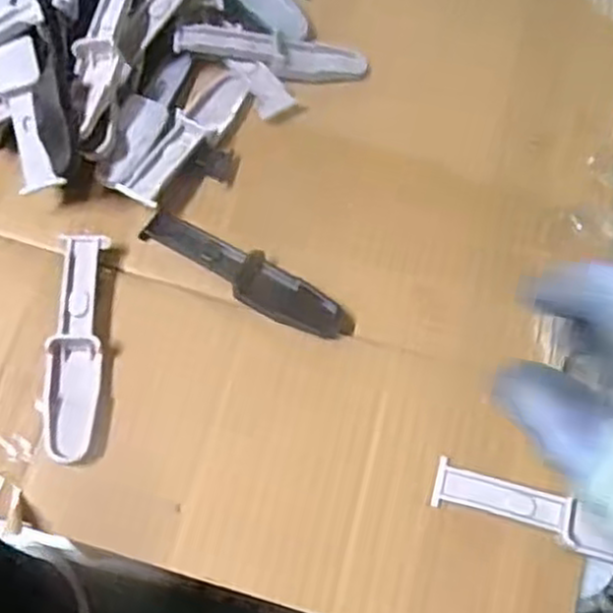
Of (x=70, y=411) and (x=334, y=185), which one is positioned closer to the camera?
(x=70, y=411)

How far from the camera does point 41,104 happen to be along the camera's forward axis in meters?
0.340

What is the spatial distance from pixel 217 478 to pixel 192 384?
42 mm

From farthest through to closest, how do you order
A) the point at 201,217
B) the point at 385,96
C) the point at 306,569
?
the point at 385,96 → the point at 201,217 → the point at 306,569

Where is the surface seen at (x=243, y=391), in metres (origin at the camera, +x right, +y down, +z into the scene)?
(-0.028, 0.037, 0.325)

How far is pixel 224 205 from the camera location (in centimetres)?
37.1

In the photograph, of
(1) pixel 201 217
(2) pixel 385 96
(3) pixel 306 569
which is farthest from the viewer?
(2) pixel 385 96

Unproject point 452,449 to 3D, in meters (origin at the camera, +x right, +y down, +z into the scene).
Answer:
(0.062, 0.061, 0.325)

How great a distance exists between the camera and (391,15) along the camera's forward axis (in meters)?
0.450

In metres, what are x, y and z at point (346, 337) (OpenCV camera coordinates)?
(0.018, 0.014, 0.344)

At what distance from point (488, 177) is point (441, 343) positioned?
0.103 meters

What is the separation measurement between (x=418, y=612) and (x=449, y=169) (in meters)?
0.221

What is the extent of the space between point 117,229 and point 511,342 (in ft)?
0.632

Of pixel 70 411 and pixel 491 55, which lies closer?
pixel 70 411

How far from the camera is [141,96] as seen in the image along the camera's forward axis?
0.373 m

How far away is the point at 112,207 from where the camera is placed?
0.362 meters

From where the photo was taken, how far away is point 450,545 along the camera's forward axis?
0.310 meters

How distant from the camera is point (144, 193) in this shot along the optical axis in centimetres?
34.5

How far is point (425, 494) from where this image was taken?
31.6 cm

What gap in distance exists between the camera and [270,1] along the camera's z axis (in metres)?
0.416

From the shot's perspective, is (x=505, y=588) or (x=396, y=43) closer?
(x=505, y=588)

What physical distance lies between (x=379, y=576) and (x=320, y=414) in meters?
0.070

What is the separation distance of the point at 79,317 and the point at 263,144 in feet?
0.446
